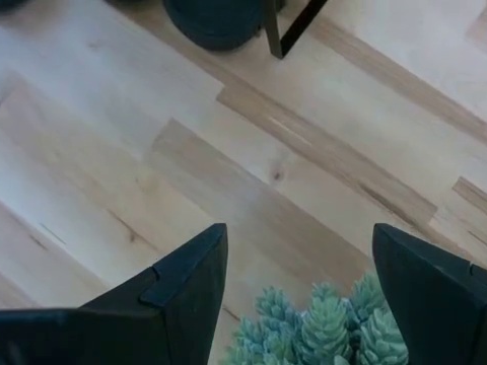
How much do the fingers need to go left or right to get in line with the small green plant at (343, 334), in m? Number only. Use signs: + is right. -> 0.02
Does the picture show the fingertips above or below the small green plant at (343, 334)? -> above
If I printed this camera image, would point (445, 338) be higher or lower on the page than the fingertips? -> lower
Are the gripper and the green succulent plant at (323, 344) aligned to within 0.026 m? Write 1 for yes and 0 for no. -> 0
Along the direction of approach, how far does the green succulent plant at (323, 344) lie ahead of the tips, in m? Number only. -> 0.01
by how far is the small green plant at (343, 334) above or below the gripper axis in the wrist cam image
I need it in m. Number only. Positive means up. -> -0.06
